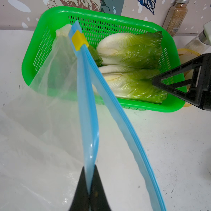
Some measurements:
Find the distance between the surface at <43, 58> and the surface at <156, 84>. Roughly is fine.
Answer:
278 mm
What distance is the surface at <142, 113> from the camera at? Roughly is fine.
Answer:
372 mm
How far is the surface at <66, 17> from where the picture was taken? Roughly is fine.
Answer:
330 mm
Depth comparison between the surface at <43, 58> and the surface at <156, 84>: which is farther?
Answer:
the surface at <43, 58>
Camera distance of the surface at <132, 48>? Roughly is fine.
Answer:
328 mm
